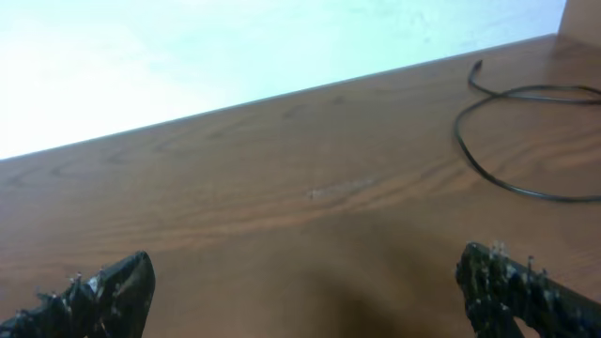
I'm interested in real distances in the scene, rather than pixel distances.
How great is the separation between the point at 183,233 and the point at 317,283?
181mm

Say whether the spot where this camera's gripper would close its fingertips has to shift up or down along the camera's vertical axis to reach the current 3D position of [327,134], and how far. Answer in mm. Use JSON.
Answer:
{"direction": "up", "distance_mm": 86}

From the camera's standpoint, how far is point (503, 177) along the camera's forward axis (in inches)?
13.30

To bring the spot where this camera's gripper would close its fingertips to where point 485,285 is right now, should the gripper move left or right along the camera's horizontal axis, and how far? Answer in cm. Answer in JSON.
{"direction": "right", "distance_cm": 5.1}

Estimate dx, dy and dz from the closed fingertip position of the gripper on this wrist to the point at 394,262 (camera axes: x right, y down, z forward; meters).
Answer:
(0.091, 0.054, 0.189)

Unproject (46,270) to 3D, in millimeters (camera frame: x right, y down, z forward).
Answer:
(-303, 125, 364)

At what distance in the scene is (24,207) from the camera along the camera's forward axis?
48.4 cm

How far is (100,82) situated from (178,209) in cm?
34.9

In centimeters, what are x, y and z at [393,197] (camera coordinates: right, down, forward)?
(11.0, 3.4, 34.7)

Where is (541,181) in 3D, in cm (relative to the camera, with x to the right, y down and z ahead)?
(26.1, 1.5, 32.3)

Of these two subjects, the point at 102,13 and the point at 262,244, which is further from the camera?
the point at 102,13

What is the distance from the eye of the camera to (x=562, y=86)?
1.482 ft

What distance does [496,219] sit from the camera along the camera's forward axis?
0.980 ft

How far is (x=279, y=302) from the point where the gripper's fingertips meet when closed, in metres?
0.202

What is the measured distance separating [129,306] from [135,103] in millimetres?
612

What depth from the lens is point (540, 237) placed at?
275 millimetres

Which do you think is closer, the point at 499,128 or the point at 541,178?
the point at 541,178

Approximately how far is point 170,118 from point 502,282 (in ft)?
2.135

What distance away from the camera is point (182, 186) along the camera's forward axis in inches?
17.47

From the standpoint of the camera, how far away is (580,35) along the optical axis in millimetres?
553

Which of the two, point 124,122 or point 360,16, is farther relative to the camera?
point 124,122

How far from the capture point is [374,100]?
0.531 m

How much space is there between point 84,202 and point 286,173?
12.49 inches

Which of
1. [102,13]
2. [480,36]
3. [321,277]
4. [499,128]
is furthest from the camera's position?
[480,36]

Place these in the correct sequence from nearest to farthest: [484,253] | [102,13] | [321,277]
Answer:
[484,253], [321,277], [102,13]

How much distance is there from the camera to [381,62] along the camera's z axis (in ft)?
1.974

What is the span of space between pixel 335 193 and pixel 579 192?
247 millimetres
